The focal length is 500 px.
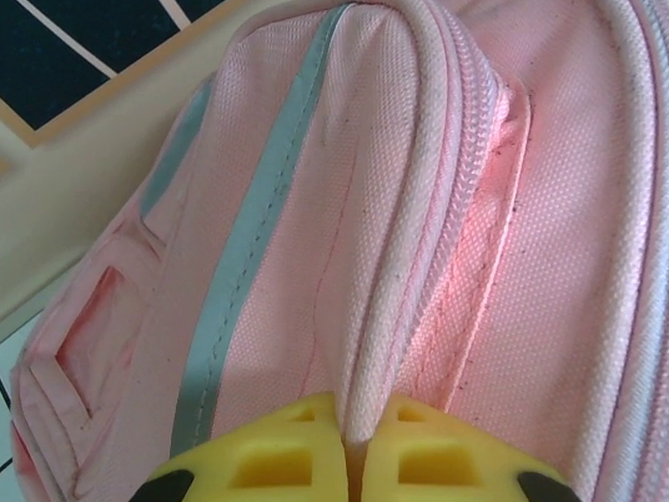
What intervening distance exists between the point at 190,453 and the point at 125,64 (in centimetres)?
39.3

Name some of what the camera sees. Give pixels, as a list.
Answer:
- grey reflective strip (245,235)

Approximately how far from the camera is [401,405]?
0.277 feet

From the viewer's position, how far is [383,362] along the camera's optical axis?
78 millimetres

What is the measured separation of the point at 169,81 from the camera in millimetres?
420

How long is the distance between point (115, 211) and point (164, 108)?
0.11 metres

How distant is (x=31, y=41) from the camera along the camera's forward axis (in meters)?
0.34

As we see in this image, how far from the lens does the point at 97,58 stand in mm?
373

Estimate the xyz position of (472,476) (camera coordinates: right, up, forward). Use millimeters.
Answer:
(18, -30, 66)

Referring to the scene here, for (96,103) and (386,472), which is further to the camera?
(96,103)

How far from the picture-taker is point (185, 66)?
0.42 metres

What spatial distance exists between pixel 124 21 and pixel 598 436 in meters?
0.41

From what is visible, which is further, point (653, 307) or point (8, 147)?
point (8, 147)

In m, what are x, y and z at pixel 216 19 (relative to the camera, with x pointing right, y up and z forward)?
(-0.100, 0.197, 0.416)

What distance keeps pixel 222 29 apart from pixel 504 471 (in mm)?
439

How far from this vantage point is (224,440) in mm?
73

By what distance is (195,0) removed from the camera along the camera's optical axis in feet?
1.30

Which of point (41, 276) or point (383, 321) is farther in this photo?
point (41, 276)
